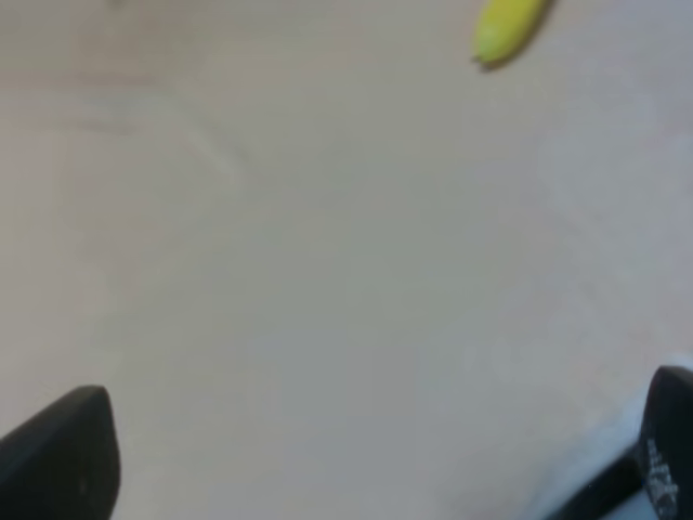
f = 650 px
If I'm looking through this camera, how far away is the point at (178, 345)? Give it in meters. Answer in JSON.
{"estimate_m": 0.377}
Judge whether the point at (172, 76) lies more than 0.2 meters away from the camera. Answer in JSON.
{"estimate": true}
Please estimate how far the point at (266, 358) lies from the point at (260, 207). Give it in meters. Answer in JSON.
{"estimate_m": 0.095}
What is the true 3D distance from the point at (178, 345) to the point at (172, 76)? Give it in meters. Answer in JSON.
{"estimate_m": 0.181}
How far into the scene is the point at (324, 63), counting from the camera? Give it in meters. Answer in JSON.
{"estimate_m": 0.442}
